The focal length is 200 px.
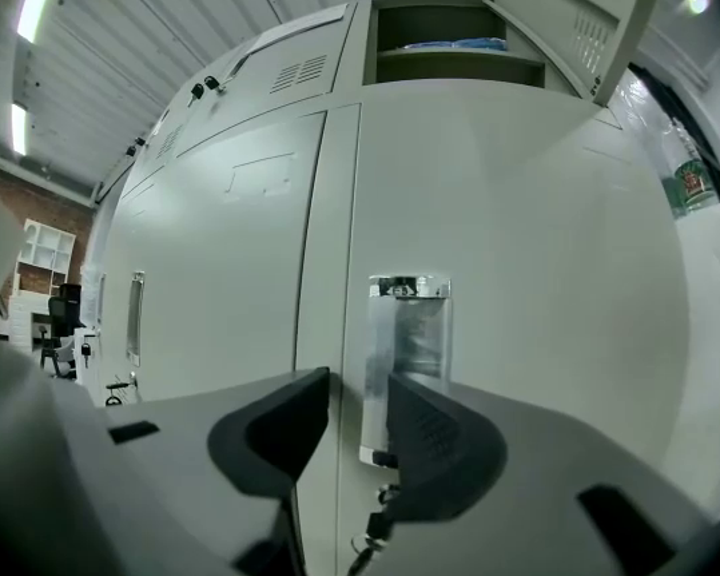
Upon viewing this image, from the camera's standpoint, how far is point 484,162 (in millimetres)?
100

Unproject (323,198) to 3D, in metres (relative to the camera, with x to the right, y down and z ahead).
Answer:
(-0.024, -0.058, 0.124)

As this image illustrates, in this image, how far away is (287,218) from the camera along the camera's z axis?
12.8cm

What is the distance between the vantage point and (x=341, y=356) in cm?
10.9

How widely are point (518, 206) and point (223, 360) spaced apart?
0.217m

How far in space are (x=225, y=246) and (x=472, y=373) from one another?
0.185 m

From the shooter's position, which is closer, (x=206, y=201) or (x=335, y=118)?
(x=335, y=118)

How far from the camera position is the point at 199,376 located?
5.22 inches

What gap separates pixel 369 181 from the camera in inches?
4.61

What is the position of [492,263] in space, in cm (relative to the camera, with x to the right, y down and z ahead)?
(6.9, -1.2, 9.5)

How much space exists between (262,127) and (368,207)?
6.08 inches

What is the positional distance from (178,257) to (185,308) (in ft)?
0.179

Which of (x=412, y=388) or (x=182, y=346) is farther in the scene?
(x=182, y=346)

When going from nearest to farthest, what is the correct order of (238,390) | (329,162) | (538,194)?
(238,390)
(538,194)
(329,162)

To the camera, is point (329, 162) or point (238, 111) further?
point (238, 111)

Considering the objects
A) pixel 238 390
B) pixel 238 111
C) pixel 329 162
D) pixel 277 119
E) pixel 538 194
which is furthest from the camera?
pixel 238 111

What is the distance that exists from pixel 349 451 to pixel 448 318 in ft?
0.305

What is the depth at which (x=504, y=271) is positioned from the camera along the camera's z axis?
0.303 ft

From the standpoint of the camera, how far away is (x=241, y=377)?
0.122 metres

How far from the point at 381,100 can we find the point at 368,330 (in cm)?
17.5

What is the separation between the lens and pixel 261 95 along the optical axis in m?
0.169

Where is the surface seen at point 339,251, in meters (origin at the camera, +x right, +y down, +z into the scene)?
(-0.012, -0.021, 0.116)

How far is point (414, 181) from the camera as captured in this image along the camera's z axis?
0.361 ft
